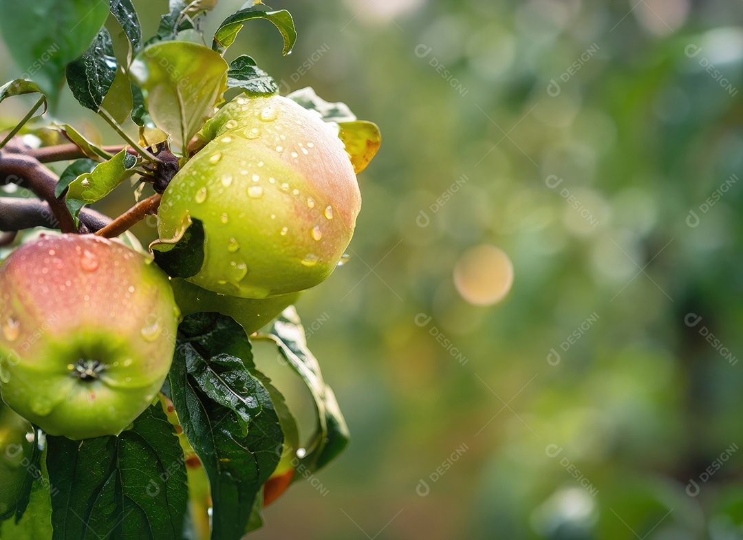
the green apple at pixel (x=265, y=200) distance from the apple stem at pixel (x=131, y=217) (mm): 54
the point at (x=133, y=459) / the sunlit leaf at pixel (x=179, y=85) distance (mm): 137
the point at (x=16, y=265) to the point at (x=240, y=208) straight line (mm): 75
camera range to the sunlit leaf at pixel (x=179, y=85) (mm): 355
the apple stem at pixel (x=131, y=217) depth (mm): 374
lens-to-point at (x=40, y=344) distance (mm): 335
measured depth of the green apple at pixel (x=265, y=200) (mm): 351
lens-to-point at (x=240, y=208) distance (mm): 348
